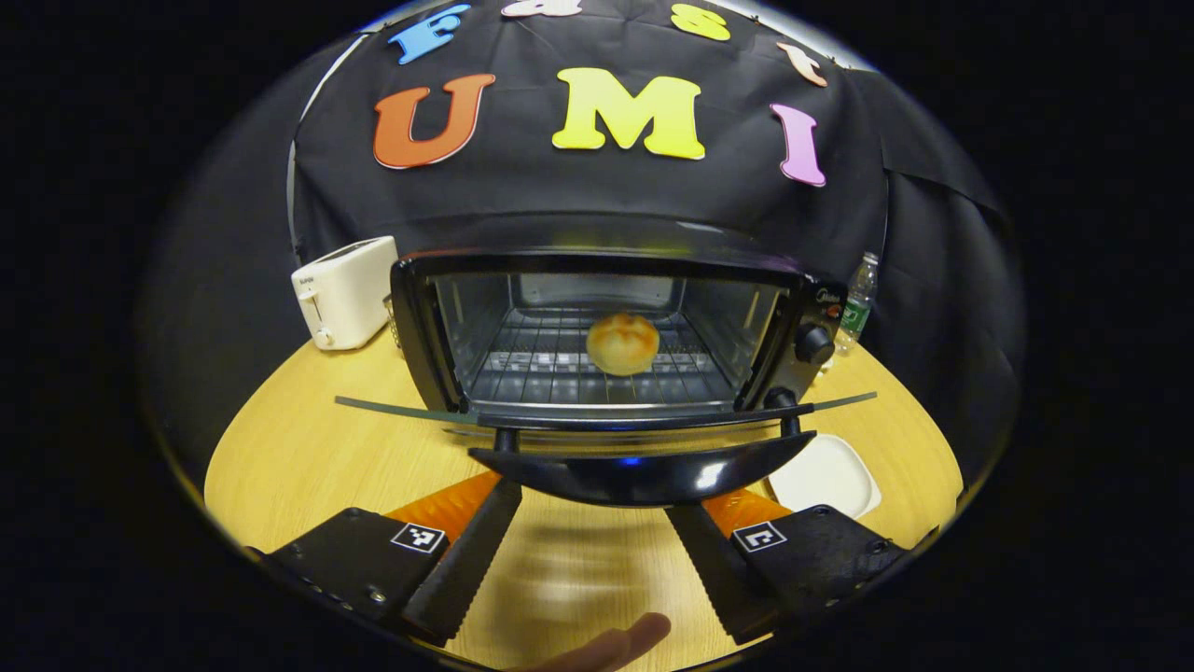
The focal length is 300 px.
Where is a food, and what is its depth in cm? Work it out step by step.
Location: (623, 337)
Endpoints: (586, 338), (656, 350)
Size in pixels = √((656 - 586)² + (350 - 338)²) = 71 px
True size ≈ 6.4 cm
Depth = focal length × true size / size in pixels = 300 × 6.4 / 71 = 27.0 cm
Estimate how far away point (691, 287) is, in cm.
36.7
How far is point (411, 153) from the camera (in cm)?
43.8
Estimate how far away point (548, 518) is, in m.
0.190
